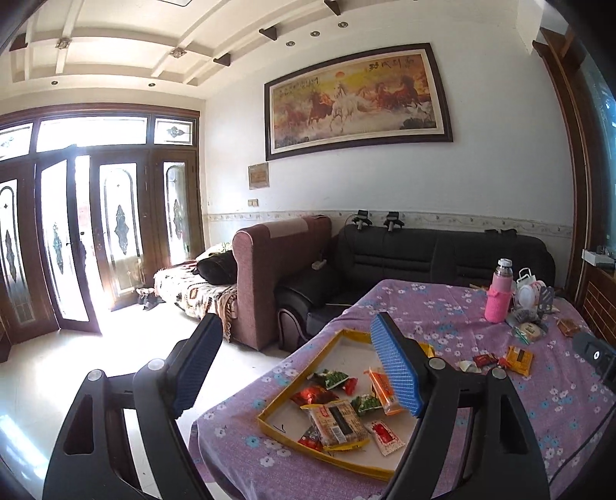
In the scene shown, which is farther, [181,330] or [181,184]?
[181,184]

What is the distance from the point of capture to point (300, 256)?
1.854m

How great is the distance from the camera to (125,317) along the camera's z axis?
2134 millimetres

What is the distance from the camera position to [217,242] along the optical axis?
3352 mm

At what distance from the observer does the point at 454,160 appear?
1.484 m

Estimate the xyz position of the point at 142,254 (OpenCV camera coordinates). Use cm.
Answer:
(-202.7, 3.2, 265.6)

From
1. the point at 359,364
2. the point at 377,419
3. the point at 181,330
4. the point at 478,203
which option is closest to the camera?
the point at 377,419

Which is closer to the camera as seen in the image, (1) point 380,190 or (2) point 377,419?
(2) point 377,419

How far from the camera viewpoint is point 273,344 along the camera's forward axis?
1.789m

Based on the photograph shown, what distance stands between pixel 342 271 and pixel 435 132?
141.2 centimetres

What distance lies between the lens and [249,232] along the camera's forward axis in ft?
4.851

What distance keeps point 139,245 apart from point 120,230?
1.122 feet

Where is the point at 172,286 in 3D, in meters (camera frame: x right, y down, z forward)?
(-1.302, 0.362, 2.246)

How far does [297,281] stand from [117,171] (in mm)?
2599

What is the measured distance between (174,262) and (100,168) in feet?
5.610

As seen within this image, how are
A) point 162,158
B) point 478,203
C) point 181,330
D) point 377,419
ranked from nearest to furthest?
1. point 377,419
2. point 478,203
3. point 181,330
4. point 162,158

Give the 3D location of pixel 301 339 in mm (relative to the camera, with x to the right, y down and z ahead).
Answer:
(37, 614, 1591)

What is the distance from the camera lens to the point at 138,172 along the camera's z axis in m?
2.459

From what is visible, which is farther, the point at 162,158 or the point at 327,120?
the point at 162,158

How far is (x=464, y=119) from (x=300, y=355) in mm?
2056

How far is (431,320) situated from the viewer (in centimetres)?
60.3

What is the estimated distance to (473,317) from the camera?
56.8 centimetres

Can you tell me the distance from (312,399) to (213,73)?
135.94 inches
